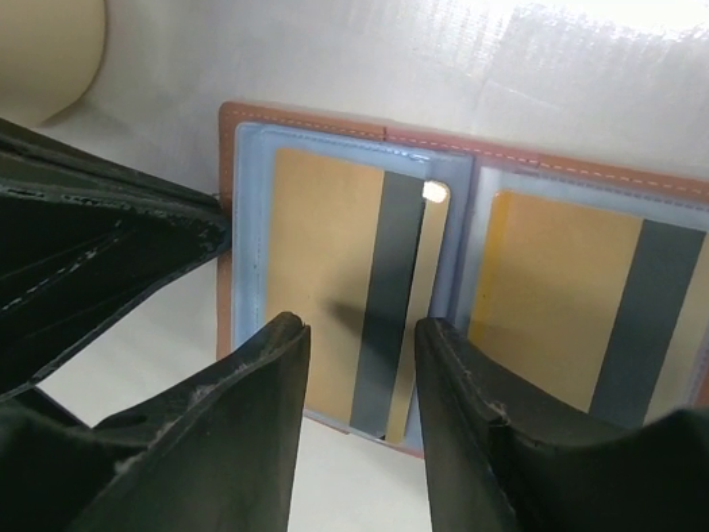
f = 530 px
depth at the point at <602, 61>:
121 mm
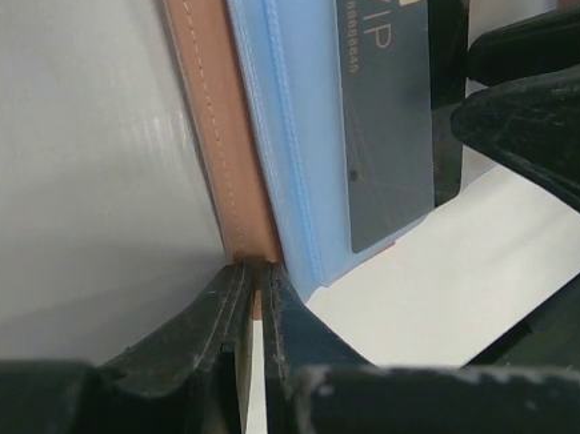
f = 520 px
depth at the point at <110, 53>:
107 mm
